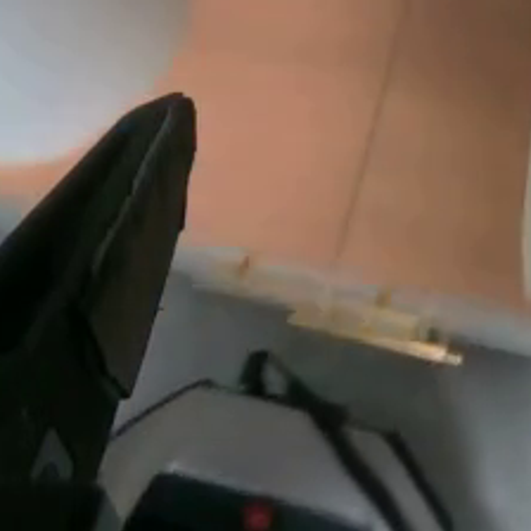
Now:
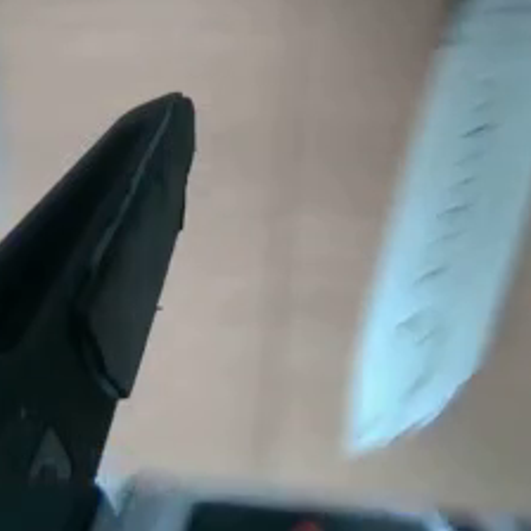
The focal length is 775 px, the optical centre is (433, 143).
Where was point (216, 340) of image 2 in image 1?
[323, 172]
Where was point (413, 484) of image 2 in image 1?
[446, 282]
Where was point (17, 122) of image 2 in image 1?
[205, 15]
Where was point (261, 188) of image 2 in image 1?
[372, 80]
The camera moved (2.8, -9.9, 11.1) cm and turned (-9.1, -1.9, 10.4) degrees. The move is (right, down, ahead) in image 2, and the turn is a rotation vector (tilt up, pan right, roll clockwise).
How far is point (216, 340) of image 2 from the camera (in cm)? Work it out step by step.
Match in image 1: (323, 172)
Lens distortion: small
Corrected for the turn = (323, 172) rotated by (9.1, 1.9, -10.4) degrees = (344, 66)
Parallax in y = 66 - 340 = -274 px
Pixels from centre = 66 - 143 = -77 px
Depth = (focal length · move down - pixels from centre · move ahead) / parallax = (775 · (-9.9) - (-77) · 11.1) / (-274) = (-7672.5 - (-854.7)) / (-274) = -6817.8 / (-274) = 24.9 cm
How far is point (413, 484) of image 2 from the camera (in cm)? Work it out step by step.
Match in image 1: (446, 282)
Lens distortion: small
Corrected for the turn = (446, 282) rotated by (9.1, 1.9, -10.4) degrees = (485, 151)
Parallax in y = 151 - 484 = -333 px
Pixels from centre = 151 - 143 = 8 px
Depth = (focal length · move down - pixels from centre · move ahead) / parallax = (775 · (-9.9) - 8 · 11.1) / (-333) = (-7672.5 - 88.8) / (-333) = -7761.3 / (-333) = 23.3 cm
